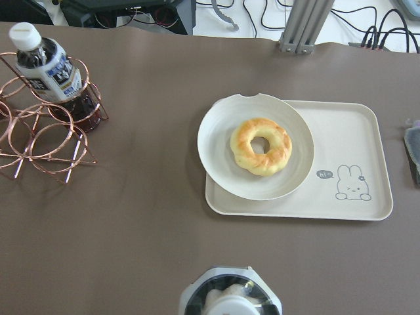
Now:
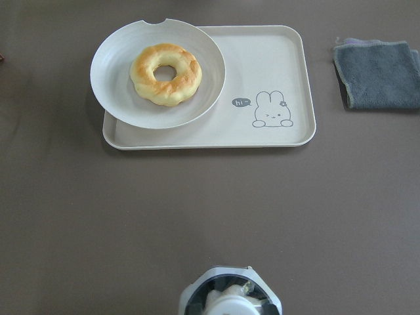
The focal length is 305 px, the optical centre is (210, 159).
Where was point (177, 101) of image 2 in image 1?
[272, 173]
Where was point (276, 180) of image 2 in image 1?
[359, 251]
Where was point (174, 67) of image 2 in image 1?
[267, 140]
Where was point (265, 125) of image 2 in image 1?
[347, 197]
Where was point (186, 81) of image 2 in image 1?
[280, 155]
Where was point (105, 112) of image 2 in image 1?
[207, 176]
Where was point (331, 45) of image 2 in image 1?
[401, 124]
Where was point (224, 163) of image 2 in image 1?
[312, 232]
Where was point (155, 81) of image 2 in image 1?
[254, 154]
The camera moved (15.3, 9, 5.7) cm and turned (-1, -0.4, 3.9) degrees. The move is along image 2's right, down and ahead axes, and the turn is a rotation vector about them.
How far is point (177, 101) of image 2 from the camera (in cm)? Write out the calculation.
Match in image 1: (272, 173)
Lens distortion: small
Without the rotation = (272, 173) rotated by (1, 0.4, -3.9) degrees = (275, 163)
Shift in x = 275 - 177 = 98 px
Pixels from centre = 275 - 210 = 65 px
Depth = (focal length * move right - pixels from centre * move ahead) / shift = (305 * 15.3 - 65 * 5.7) / 98 = (4666.5 - 370.5) / 98 = 4296 / 98 = 43.8 cm
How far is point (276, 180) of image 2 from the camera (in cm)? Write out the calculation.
Match in image 1: (359, 251)
Lens distortion: small
Without the rotation = (359, 251) rotated by (1, 0.4, -3.9) degrees = (367, 235)
Shift in x = 367 - 276 = 91 px
Pixels from centre = 367 - 210 = 157 px
Depth = (focal length * move right - pixels from centre * move ahead) / shift = (305 * 15.3 - 157 * 5.7) / 91 = (4666.5 - 894.9) / 91 = 3771.6 / 91 = 41.4 cm
